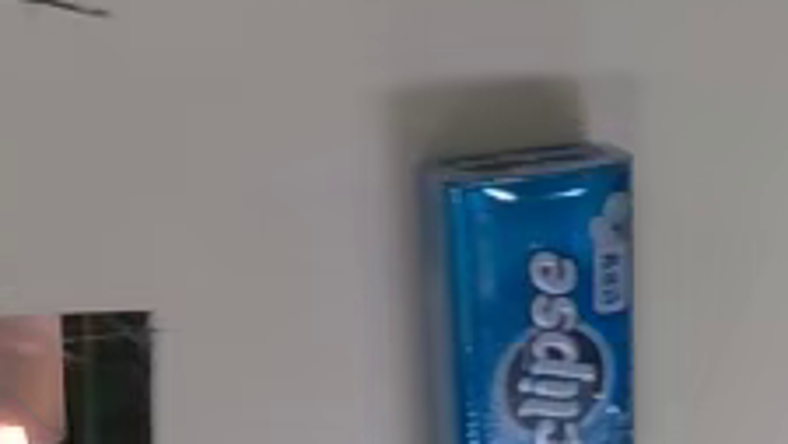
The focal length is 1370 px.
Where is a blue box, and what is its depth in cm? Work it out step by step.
Position in the image: (523, 225)
Endpoints: (431, 357), (631, 349)
Size in the image = sqrt((631 - 431)^2 + (357 - 349)^2) = 200 px
Actual size: about 3.8 cm
Distance = focal length * actual size / size in the image = 1370 * 3.8 / 200 = 26.0 cm
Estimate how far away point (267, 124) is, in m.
0.249
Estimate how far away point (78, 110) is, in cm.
23.6
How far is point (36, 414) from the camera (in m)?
0.243
